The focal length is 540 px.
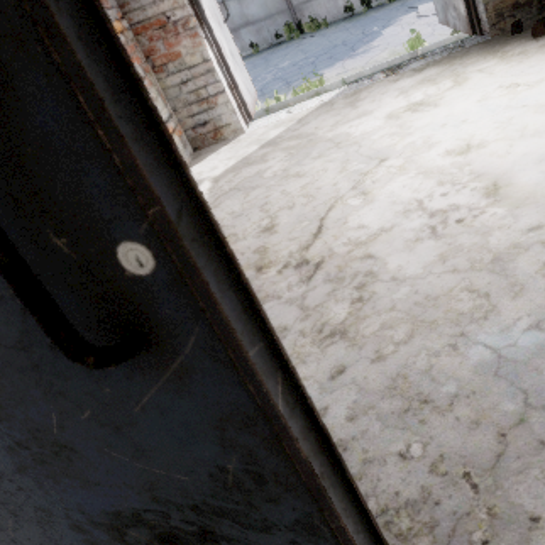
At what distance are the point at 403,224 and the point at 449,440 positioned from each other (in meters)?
1.19

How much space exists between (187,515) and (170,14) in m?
4.25

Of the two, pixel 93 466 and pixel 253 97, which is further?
pixel 253 97

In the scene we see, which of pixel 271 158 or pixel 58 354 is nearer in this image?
pixel 58 354

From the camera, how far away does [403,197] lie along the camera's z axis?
266 centimetres

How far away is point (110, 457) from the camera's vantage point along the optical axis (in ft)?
3.27

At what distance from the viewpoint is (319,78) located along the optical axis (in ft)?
36.2

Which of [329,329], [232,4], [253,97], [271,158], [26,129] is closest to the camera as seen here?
[26,129]

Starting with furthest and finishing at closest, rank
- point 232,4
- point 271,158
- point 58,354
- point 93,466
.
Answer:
point 232,4, point 271,158, point 93,466, point 58,354

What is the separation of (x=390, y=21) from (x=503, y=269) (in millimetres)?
13807

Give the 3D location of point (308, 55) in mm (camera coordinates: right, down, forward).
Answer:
(967, -5835, 13820)

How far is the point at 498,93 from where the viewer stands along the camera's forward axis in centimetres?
326

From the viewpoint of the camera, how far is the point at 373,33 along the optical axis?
516 inches

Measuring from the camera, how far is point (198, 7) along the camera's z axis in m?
4.62

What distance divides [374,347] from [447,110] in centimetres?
215

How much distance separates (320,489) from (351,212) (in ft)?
6.66

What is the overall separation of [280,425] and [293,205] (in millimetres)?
2412

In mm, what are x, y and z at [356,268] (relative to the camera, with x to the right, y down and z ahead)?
(369, -27, 2330)

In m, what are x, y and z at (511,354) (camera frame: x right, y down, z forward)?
(0.72, 0.24, 1.59)

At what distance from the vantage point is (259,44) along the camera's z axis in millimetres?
18085

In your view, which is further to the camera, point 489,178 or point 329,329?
point 489,178

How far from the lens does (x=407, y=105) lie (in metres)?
3.78

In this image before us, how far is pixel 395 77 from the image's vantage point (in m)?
4.53
